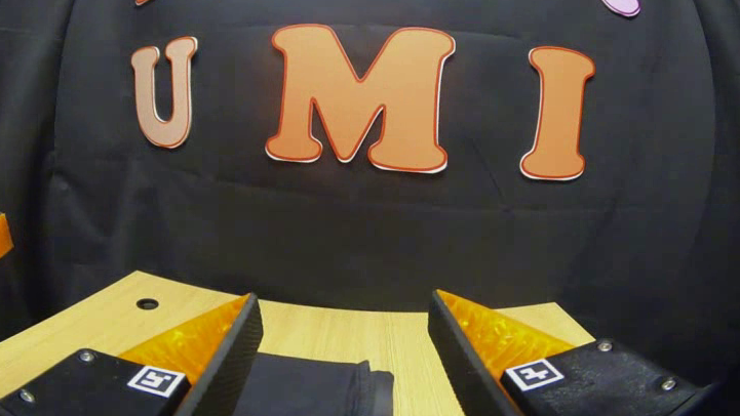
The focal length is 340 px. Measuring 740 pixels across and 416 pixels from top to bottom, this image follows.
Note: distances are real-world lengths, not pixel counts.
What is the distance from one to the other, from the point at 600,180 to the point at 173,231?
1.026 m

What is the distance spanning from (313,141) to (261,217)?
223 millimetres

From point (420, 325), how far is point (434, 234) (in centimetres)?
23.8

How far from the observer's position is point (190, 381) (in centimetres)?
7.7

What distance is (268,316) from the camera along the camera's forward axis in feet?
2.217

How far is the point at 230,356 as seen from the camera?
0.340 feet

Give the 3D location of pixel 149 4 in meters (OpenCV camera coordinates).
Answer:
(-0.593, -0.600, 0.571)

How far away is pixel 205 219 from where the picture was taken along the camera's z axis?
703 millimetres

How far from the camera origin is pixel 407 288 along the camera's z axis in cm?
71.7

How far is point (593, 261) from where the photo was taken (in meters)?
0.677

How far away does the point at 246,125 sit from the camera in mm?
639

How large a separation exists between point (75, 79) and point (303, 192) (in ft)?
2.504

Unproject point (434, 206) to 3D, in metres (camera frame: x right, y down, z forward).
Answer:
(0.130, -0.001, 0.655)

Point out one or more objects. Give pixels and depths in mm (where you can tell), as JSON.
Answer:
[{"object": "jeans", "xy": [314, 407]}, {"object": "counter", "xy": [416, 352], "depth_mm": 589}]

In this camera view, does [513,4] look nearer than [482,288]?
Yes

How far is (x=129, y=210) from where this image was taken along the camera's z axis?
2.370ft
